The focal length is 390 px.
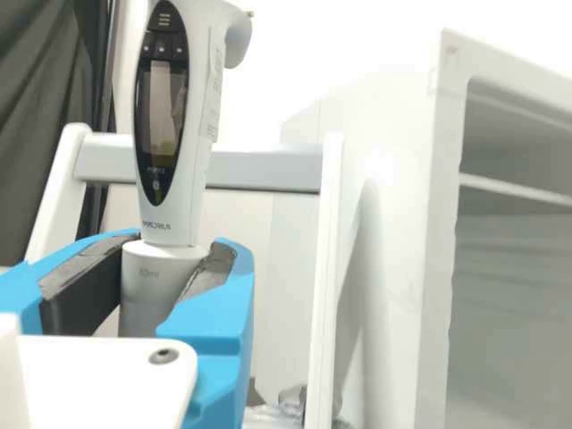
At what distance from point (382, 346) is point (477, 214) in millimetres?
363

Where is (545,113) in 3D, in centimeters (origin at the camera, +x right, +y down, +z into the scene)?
(26.8, -10.6, 41.2)

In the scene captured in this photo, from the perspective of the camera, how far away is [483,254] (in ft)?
2.010

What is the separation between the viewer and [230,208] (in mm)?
1194

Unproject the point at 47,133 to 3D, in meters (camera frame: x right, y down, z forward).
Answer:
(-0.702, -0.234, 1.144)

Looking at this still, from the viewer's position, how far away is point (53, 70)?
1172 millimetres

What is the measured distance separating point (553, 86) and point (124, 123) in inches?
46.57

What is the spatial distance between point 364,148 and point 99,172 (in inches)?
10.81

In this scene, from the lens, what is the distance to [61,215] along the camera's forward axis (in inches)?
15.33

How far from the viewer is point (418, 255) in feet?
1.074

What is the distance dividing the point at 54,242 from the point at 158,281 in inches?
12.72

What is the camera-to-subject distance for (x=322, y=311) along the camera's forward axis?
332 mm

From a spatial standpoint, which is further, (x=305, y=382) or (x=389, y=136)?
(x=305, y=382)

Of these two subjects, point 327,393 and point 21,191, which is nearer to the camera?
point 327,393

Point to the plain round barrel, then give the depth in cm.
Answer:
[159,284], 11.9 cm

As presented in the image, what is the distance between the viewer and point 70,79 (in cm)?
120.6

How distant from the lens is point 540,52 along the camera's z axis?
0.582 meters
